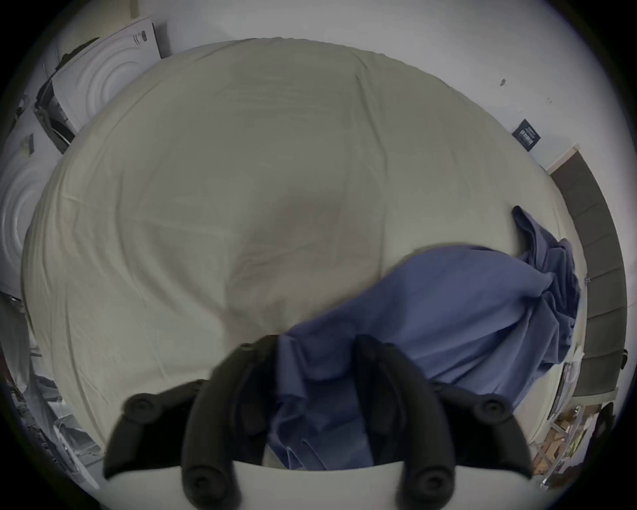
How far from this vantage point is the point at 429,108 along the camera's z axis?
22.4 cm

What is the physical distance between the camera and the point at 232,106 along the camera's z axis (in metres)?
0.158

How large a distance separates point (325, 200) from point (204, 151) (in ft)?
0.398

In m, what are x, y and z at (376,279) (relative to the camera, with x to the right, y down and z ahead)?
(0.038, 0.016, 0.120)

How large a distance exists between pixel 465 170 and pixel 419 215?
0.133 m

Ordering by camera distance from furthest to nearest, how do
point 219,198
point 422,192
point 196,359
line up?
point 422,192 > point 219,198 > point 196,359

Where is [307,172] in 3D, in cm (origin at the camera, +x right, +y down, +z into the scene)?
(-0.9, -6.4, 13.7)

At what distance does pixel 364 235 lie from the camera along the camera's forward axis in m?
0.127

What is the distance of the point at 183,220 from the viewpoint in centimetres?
11.4

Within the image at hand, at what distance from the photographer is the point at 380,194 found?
0.140m

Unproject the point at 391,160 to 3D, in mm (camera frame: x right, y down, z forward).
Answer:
(68, -89, 154)

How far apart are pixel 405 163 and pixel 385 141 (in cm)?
3.3

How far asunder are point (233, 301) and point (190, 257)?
0.043 meters

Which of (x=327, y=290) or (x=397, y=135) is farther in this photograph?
(x=397, y=135)

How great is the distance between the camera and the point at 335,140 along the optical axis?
152 mm

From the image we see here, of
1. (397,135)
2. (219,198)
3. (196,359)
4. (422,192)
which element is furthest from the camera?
(397,135)

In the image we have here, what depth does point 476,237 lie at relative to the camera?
14.5 centimetres

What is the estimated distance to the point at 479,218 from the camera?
6.05 inches

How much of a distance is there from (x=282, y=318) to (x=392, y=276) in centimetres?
8.0

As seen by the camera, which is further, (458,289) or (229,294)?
(458,289)

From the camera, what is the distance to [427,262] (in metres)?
0.139

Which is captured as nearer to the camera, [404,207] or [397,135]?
[404,207]

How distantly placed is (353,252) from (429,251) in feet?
0.228
